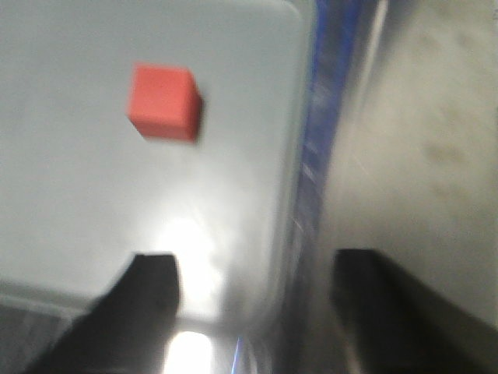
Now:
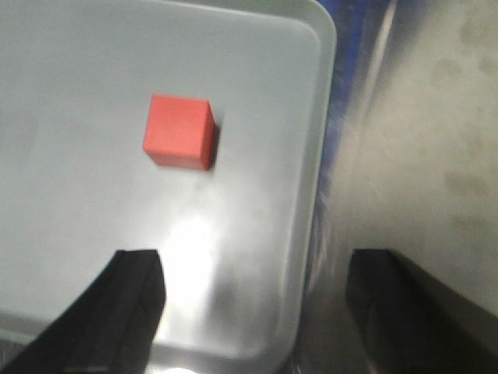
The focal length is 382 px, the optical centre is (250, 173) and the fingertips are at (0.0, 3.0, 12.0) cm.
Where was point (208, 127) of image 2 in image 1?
[192, 98]
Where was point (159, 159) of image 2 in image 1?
[144, 129]
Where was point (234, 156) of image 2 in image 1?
[219, 128]
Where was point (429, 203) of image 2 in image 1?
[410, 174]
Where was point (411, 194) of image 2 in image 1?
[392, 166]
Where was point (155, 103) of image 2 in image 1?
[138, 71]
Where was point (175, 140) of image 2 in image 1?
[159, 108]
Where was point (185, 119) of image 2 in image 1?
[168, 88]
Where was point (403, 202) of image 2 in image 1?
[385, 174]
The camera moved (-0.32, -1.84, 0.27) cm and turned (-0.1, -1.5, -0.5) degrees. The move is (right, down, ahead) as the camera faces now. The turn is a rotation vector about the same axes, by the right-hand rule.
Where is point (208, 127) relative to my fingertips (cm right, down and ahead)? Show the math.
In image 1: (192, 98)
Lens distortion: small
Corrected for the turn = (192, 98) rotated by (0.1, 1.5, 0.5) degrees = (203, 97)
Parallax in y = 97 - 127 = -30 px
Pixels from centre = 97 - 173 = -76 px
Depth = (focal length × move down - pixels from centre × move ahead) / parallax = (382 × (-1.84) - (-76) × 0.27) / (-30) = (-702.88 - (-20.52)) / (-30) = -682.36 / (-30) = 22.7 cm
Right of the camera = (x - centre x) × depth / focal length = (208 - 250) × 22.7 / 382 = -2.5 cm
Down from the camera = (y - centre y) × depth / focal length = (127 - 173) × 22.7 / 382 = -2.7 cm
From the fingertips = (right, down, depth) - fingertips = (-2.5, -2.7, 22.7) - (0.0, 3.0, 12.0) = (-2.5, -5.7, 10.7) cm
Would the fingertips close on that exact spot? no
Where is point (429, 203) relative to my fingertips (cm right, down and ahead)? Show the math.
In image 1: (410, 174)
Lens distortion: small
Corrected for the turn = (410, 174) rotated by (0.1, 1.5, 0.5) degrees = (422, 175)
Parallax in y = 175 - 203 = -28 px
Pixels from centre = 175 - 173 = 2 px
Depth = (focal length × move down - pixels from centre × move ahead) / parallax = (382 × (-1.84) - 2 × 0.27) / (-28) = (-702.88 - 0.54) / (-28) = -703.42 / (-28) = 25.1 cm
Right of the camera = (x - centre x) × depth / focal length = (429 - 250) × 25.1 / 382 = 11.8 cm
Down from the camera = (y - centre y) × depth / focal length = (203 - 173) × 25.1 / 382 = 2.0 cm
From the fingertips = (right, down, depth) - fingertips = (11.8, 2.0, 25.1) - (0.0, 3.0, 12.0) = (11.8, -1.0, 13.1) cm
Would the fingertips close on that exact spot? no
